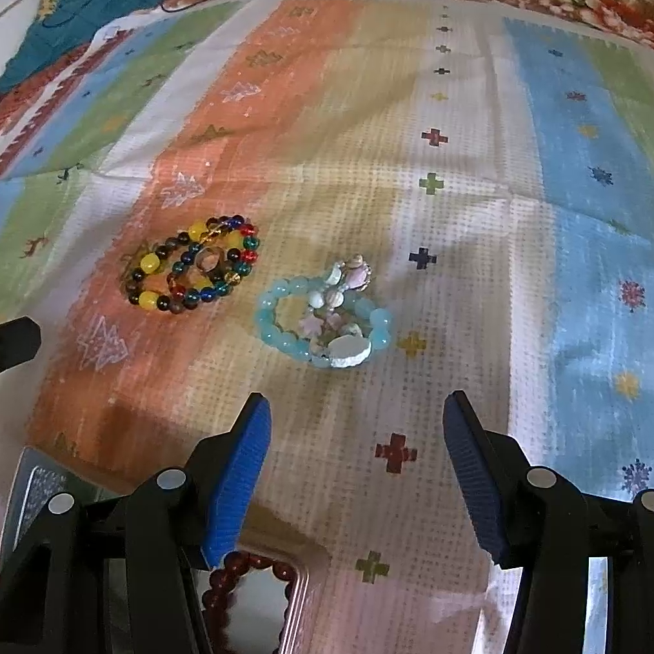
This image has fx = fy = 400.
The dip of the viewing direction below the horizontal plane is 65 degrees.
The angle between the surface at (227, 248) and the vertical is 82 degrees.
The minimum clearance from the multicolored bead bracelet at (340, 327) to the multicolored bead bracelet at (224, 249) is 2 centimeters.
